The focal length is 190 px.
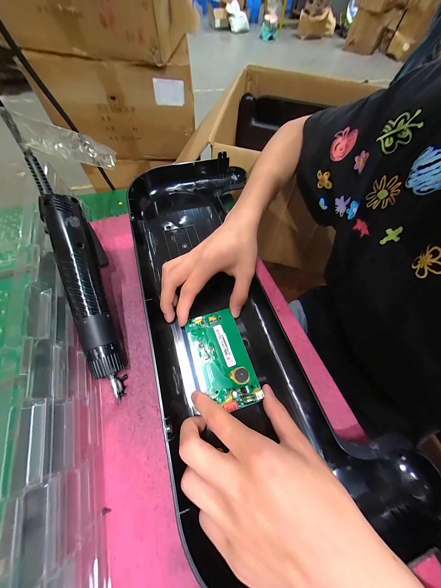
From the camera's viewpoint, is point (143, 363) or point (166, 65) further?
point (166, 65)

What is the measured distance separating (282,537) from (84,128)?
1125 millimetres

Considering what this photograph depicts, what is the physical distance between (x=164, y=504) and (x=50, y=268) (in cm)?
27.3

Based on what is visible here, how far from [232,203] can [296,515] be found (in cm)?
38.7

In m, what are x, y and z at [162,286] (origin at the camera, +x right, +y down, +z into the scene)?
(-0.067, -0.008, 0.223)

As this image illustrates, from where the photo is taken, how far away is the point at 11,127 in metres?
0.182

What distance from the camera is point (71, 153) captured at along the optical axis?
0.215 metres

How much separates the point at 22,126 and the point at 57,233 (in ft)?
0.343

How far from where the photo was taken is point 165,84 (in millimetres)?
656

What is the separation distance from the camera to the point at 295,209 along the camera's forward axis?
1.429ft

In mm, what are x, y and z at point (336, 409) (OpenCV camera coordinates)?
(123, 122, 204)

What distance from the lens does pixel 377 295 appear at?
27.4 cm

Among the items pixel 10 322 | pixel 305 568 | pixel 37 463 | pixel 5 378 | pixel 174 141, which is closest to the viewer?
pixel 305 568

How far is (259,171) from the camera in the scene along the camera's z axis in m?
0.285

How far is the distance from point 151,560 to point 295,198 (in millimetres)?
538

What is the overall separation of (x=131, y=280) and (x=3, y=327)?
0.129 m

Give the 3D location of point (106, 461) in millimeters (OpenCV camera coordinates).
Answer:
(-106, 155, 179)

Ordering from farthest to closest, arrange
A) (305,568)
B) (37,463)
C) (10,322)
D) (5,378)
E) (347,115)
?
1. (347,115)
2. (10,322)
3. (5,378)
4. (37,463)
5. (305,568)

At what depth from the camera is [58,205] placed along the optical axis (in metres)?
0.199

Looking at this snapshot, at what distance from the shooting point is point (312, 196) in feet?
1.057

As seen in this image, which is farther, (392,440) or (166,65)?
(166,65)

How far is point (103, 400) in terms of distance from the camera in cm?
20.1

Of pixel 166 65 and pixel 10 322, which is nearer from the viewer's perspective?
pixel 10 322
